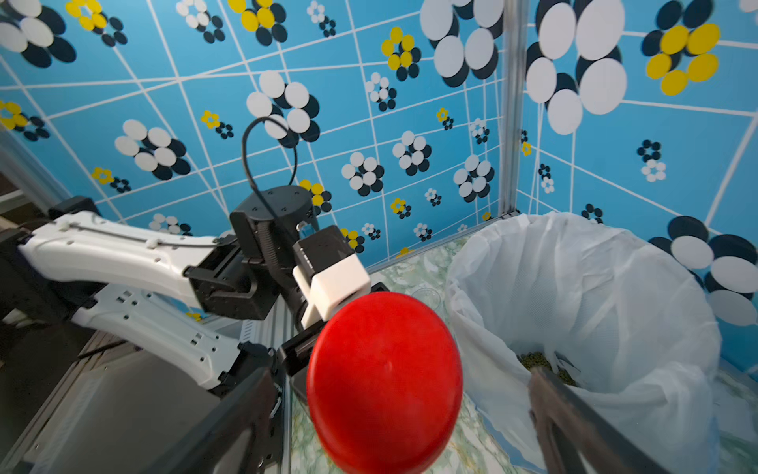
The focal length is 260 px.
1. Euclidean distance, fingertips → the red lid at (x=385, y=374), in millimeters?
About 7 millimeters.
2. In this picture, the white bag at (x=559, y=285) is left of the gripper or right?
Right.
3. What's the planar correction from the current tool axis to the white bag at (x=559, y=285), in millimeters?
Right: 241 millimeters, then down: 153 millimeters.
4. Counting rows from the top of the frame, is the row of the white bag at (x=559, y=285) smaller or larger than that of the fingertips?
Smaller.
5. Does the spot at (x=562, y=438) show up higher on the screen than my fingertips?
No.
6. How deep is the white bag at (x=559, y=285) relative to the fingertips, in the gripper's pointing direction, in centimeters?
About 25.7 centimeters.
